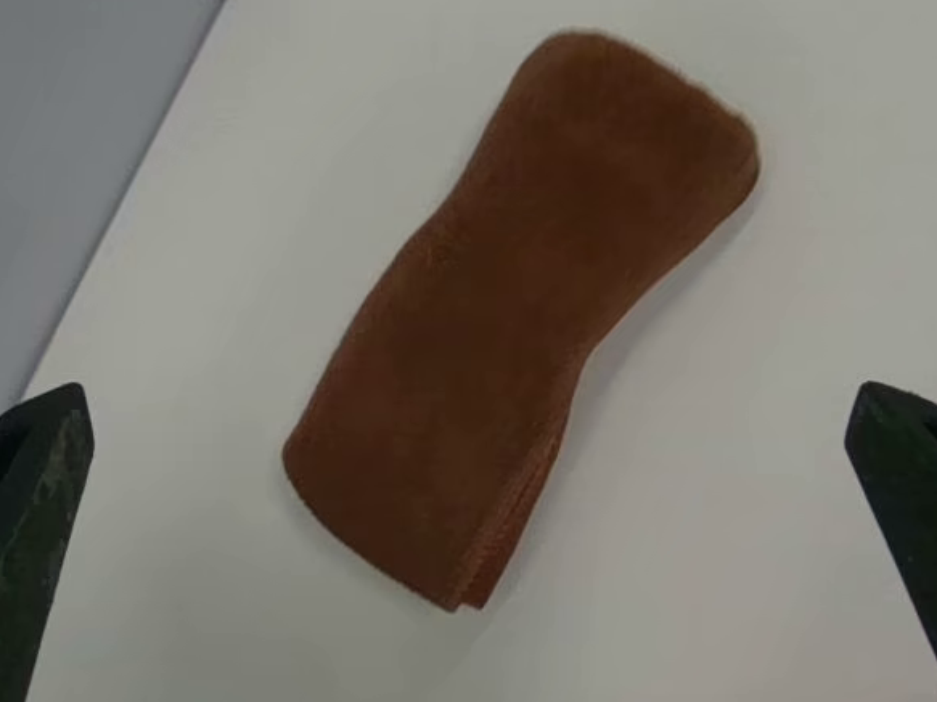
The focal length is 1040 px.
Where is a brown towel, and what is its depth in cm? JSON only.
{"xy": [611, 167], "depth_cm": 26.8}
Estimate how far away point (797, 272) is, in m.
0.30
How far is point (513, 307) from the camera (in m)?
0.28
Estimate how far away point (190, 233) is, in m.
0.39
